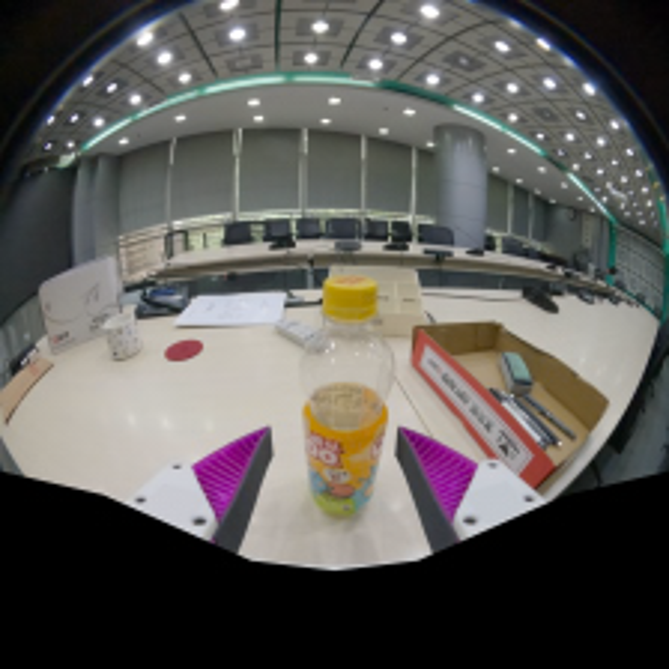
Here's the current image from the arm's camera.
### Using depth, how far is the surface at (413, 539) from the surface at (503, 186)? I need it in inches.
about 354.2in

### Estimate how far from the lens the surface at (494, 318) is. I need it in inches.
about 27.1in

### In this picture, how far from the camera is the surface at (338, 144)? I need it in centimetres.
about 458.4cm

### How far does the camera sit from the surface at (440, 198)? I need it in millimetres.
about 3910mm

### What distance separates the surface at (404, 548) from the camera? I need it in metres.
about 0.164m

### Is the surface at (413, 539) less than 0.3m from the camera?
yes

